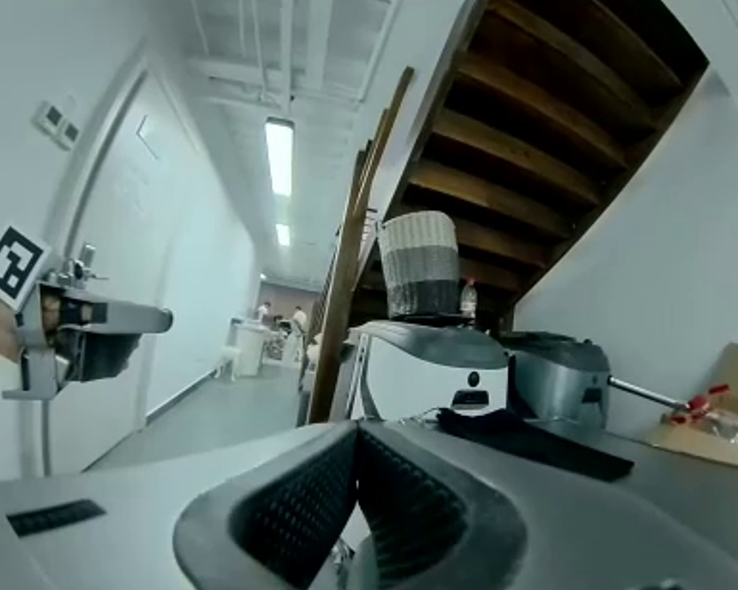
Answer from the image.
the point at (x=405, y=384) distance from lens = 0.92 m
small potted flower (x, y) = small potted flower not visible
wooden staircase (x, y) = (x=553, y=85)
